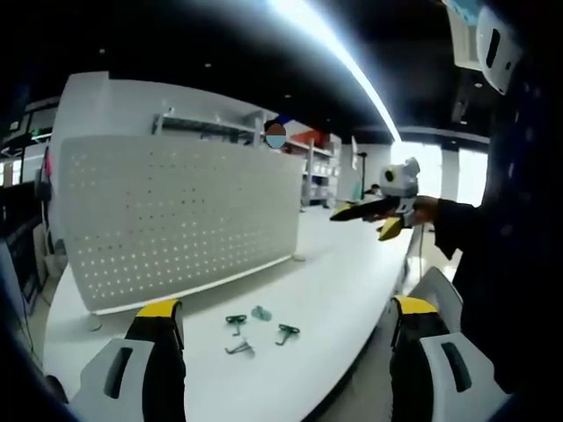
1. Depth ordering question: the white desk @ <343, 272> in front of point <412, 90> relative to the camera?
yep
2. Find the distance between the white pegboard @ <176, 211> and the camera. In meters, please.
The white pegboard @ <176, 211> sits about 0.354 metres away.
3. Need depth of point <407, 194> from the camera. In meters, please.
Looks like 0.286 metres.
